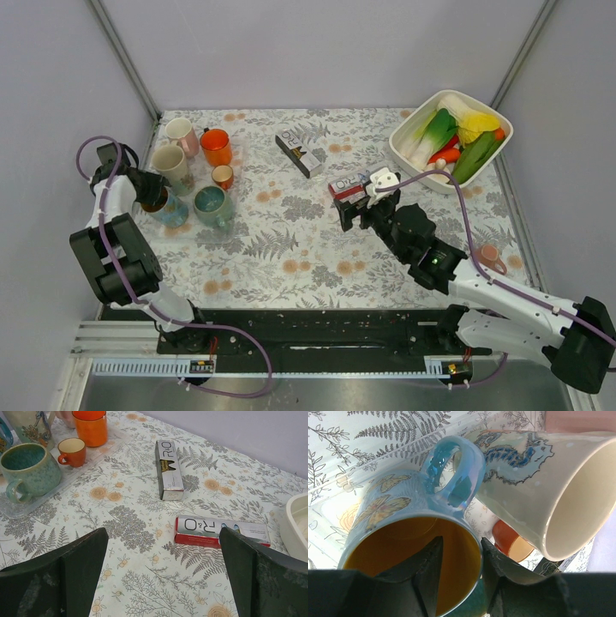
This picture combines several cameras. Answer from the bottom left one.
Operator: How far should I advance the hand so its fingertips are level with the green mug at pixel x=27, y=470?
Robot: The green mug at pixel x=27, y=470: 22.8cm.
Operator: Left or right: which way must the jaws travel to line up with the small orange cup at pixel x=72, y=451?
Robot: Left, as far as I can tell.
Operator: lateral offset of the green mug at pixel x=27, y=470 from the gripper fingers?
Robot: 26.9cm to the left, approximately.
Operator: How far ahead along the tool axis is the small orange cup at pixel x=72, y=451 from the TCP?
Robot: 33.0cm along the approach axis.
